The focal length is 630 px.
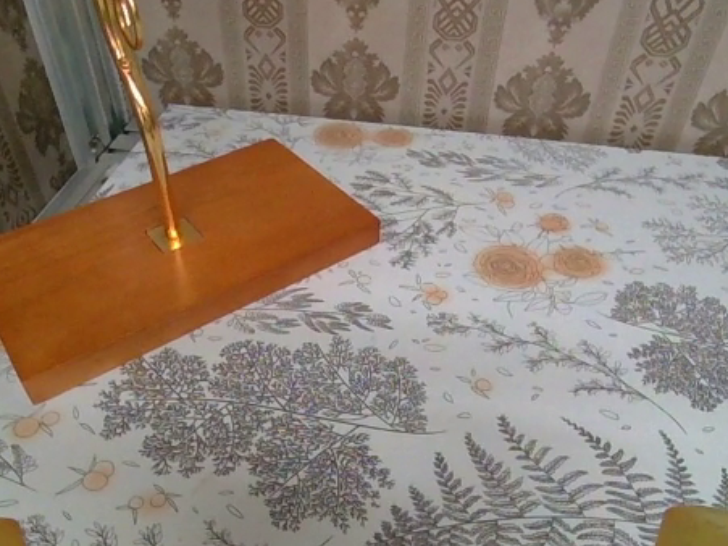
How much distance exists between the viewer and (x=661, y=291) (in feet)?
1.193

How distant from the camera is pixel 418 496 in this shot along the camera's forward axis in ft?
0.856

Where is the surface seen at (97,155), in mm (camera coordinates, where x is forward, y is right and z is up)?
(500, -214, 94)

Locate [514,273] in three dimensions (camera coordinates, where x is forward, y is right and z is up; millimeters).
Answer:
(371, 87, -1)

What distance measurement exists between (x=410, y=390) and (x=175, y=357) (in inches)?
4.73

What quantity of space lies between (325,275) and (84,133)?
285 millimetres

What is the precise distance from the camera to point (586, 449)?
0.281 m

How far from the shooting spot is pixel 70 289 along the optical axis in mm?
325

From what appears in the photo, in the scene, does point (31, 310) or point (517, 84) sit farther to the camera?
point (517, 84)

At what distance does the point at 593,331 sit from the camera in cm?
33.7

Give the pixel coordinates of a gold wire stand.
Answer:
[131, 57]

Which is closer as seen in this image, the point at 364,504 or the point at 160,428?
the point at 364,504

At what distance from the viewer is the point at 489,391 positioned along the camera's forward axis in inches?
11.98

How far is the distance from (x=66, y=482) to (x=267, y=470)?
0.087 meters

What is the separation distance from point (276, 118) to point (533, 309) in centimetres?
26.5

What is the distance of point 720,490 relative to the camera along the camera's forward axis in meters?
0.268

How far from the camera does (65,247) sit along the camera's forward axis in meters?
0.349

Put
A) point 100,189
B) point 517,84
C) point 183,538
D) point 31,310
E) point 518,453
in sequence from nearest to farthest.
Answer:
point 183,538 → point 518,453 → point 31,310 → point 100,189 → point 517,84
